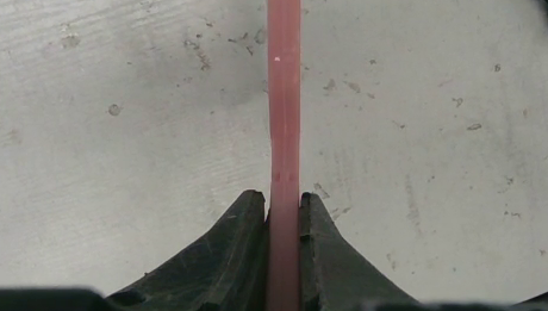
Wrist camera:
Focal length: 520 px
estimated depth of the spot at (79,70)	0.308 meters
estimated depth of the spot at (33,5)	0.296 meters
estimated depth of the spot at (42,124)	0.312 meters
estimated depth of the spot at (359,79)	0.340 meters
estimated depth of the spot at (535,268)	0.404 meters
estimated depth of the spot at (191,182)	0.337 meters
